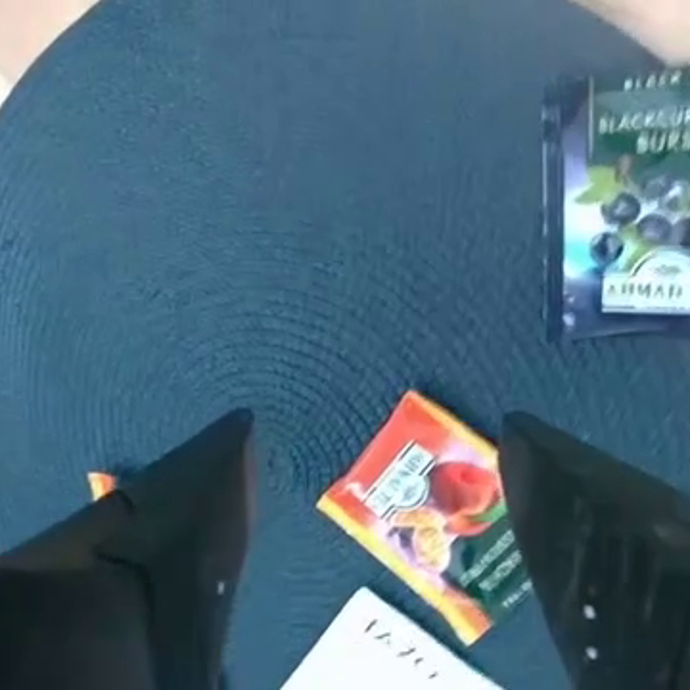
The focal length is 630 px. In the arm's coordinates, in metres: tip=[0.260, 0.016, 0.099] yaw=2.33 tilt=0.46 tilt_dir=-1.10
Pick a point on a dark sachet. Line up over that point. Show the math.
Dark sachet: pixel (679, 142)
Where the gripper would land: (499, 332)
Gap right in the picture ≈ 0.044 m
Gap up in the picture ≈ 0.057 m
Picture right, in the arm's axes = (cos(yaw), sin(yaw)) = (cos(2.33), sin(2.33)) = (-0.688, 0.725)
Picture up, in the arm's axes = (-sin(yaw), cos(yaw)) = (-0.725, -0.688)
Move = gap right * picture right + gap up * picture up = 0.044 * (-0.688, 0.725) + 0.057 * (-0.725, -0.688) = (-0.072, -0.007) m
Target = tip + move = (0.260, 0.016) + (-0.072, -0.007) = (0.188, 0.009) m
Distance to move = sqrt((-0.072)^2 + (-0.007)^2) = 0.072 m
Lined up before moving (within 0.02 m)? 0.072 >= 0.02, so no
